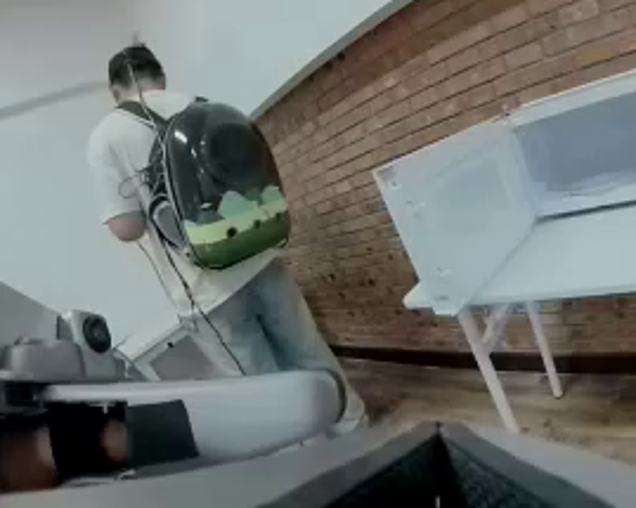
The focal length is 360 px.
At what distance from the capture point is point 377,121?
1277 mm

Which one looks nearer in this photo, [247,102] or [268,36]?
[268,36]

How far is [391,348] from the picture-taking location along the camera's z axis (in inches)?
72.80

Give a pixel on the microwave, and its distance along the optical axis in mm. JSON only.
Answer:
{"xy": [585, 147], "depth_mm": 541}

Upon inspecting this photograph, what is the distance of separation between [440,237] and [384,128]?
0.892 meters

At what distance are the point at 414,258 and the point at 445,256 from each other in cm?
4.6

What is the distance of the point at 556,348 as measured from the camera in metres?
1.078

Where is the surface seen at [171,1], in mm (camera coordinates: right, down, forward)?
(-888, -1348, 1772)

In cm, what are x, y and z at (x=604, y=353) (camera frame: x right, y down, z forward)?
(95.3, 36.3, 93.8)

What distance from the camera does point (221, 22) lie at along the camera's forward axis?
1514 mm

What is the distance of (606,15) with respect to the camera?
1.886 ft

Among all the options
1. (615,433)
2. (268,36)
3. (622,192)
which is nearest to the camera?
(622,192)

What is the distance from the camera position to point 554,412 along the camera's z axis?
96.8cm

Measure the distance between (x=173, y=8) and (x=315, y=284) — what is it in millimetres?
1744

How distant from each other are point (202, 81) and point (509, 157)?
67.77 inches

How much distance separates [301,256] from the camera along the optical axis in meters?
2.100

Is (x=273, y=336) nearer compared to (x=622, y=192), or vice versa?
(x=622, y=192)

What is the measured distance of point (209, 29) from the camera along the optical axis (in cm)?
160.3
